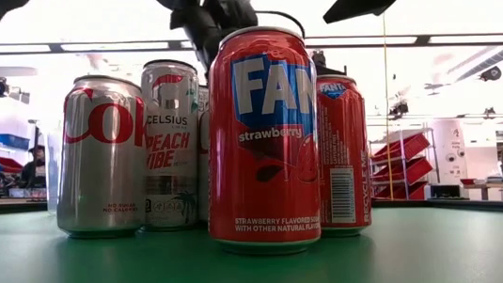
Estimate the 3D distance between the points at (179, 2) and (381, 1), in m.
0.334
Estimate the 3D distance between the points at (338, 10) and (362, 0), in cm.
3.1
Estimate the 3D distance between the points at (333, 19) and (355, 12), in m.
0.027
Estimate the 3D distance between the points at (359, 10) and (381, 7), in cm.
3.5
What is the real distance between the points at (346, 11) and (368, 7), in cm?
2.6
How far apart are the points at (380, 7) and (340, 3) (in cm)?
5.0
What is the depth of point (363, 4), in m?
0.349
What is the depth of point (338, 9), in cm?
34.6
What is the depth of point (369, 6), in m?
0.350
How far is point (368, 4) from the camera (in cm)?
34.9
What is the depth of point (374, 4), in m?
0.350
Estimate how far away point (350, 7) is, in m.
0.348
